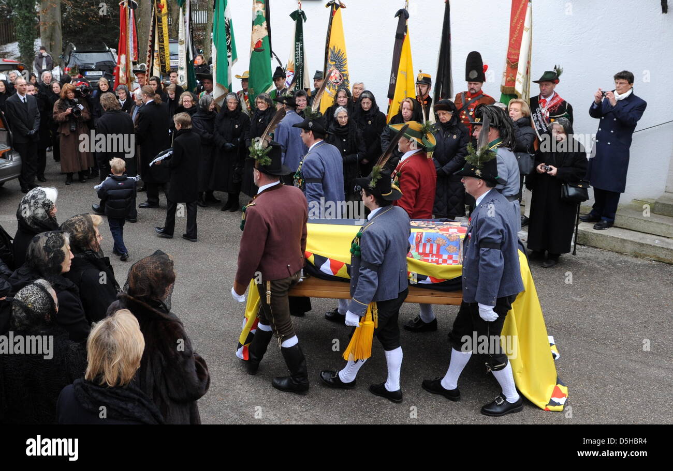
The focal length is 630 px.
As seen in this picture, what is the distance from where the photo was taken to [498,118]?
578cm

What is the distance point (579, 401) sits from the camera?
4953 mm

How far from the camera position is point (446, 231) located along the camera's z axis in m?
5.50

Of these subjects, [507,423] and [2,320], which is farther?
[507,423]

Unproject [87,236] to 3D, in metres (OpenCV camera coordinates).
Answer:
(-1.82, 0.01, 4.59)

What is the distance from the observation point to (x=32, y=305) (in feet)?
11.1

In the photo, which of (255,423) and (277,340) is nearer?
(255,423)

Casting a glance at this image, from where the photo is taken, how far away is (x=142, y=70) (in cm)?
1493

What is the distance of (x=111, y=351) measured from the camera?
9.27 ft

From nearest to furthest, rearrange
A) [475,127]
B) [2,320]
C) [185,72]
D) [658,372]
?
[2,320], [658,372], [475,127], [185,72]

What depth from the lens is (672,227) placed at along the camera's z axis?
27.7 feet

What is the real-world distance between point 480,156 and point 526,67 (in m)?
5.56

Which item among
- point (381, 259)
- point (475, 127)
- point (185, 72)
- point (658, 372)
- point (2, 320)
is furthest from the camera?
point (185, 72)

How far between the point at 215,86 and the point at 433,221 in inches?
276

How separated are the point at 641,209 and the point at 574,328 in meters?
3.78

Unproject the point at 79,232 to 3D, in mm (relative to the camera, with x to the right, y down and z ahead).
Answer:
(-1864, -23, 4570)

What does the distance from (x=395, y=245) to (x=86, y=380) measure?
244cm

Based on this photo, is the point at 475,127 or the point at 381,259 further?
the point at 475,127

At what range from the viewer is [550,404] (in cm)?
488

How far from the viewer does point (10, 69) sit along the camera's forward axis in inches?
873

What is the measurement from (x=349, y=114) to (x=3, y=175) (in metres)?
5.77

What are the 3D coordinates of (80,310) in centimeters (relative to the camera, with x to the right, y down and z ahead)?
(-162, 47, 398)
